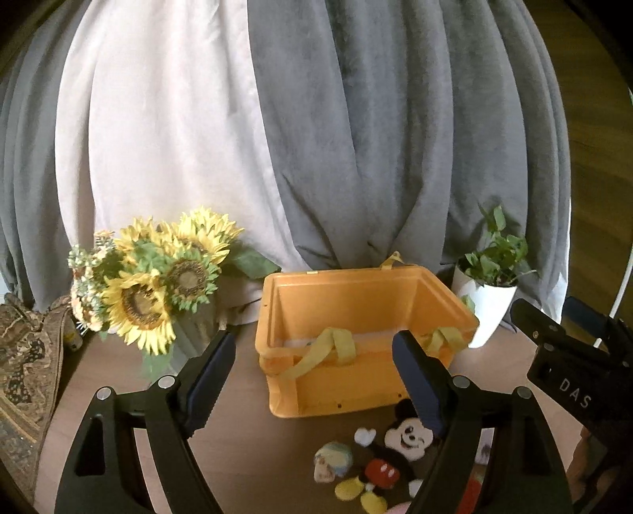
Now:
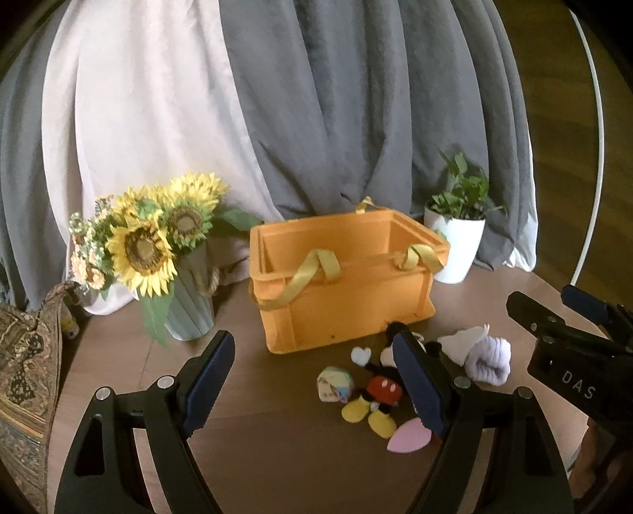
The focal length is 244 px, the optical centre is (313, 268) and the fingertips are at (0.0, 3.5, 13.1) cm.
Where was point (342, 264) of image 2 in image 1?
[358, 343]
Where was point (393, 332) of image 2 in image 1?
[402, 412]
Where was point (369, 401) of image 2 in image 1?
[365, 482]
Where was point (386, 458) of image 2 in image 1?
out of view
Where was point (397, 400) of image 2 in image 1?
[393, 483]
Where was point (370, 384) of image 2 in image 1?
[369, 467]
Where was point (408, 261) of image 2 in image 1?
[432, 344]
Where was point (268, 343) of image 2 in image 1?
[271, 403]
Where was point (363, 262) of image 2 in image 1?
[382, 340]
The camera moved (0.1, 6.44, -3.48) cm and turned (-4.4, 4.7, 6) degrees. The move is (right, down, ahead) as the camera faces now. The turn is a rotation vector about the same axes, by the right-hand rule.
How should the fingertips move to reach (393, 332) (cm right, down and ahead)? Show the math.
In image 1: (402, 412)
Lens distortion: too large to triangulate
Depth: about 32.3 cm
Right of the camera: about 11.3 cm
Down from the camera: about 9.0 cm
From the fingertips = (right, down, depth) - fingertips = (11.3, 9.0, 32.3) - (0.0, 3.5, 13.1) = (11.3, 5.5, 19.2) cm
Between the fingers? no
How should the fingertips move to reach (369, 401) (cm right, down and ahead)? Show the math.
In image 1: (365, 482)
Lens distortion: too large to triangulate
Depth: about 24.4 cm
Right of the camera: about 6.4 cm
Down from the camera: about 15.2 cm
From the fingertips = (right, down, depth) - fingertips = (6.4, 15.2, 24.4) - (0.0, 3.5, 13.1) = (6.4, 11.7, 11.3) cm
Between the fingers? no
